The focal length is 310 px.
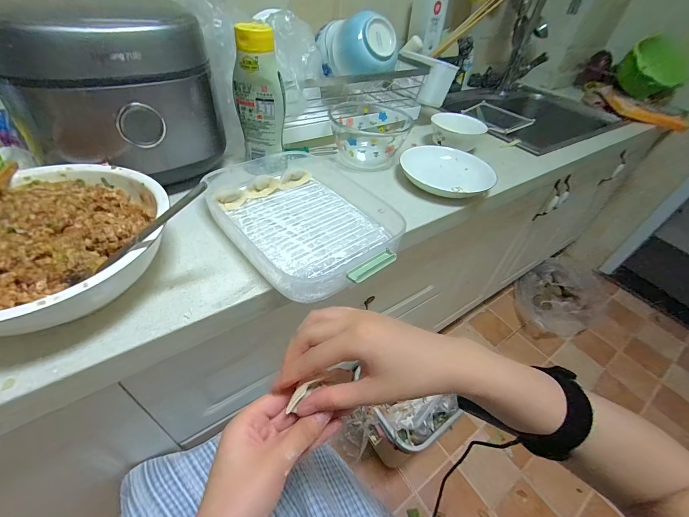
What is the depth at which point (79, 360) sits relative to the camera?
0.297 m

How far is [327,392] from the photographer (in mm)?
224

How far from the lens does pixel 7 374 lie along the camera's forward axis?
0.282m

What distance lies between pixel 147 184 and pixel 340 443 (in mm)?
738

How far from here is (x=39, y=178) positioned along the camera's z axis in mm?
379

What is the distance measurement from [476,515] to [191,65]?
3.972 ft

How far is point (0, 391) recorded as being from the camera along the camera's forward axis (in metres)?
0.271

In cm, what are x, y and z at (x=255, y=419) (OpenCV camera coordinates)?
(-6.5, 11.8, 22.6)

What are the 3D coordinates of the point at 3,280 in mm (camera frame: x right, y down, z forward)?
(-328, 22, 296)

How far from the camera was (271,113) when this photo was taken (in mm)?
486

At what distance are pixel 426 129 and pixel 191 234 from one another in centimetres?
58.8

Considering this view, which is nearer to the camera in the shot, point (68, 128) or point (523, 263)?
point (68, 128)

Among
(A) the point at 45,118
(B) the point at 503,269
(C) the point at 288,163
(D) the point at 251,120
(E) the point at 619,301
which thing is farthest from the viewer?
(E) the point at 619,301

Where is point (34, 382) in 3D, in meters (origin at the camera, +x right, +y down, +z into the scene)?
(-0.280, 0.112, 0.279)

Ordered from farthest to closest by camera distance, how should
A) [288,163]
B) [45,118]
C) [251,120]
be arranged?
[288,163] > [251,120] > [45,118]

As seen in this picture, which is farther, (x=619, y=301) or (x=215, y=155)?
(x=619, y=301)

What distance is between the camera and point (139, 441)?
1.586ft

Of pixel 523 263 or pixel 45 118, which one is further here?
pixel 523 263

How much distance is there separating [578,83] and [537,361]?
3.586 ft

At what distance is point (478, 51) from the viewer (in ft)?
3.782

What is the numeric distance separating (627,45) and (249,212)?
133.0 cm

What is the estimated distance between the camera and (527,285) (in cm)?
141.1

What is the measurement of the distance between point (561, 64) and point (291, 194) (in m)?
1.158
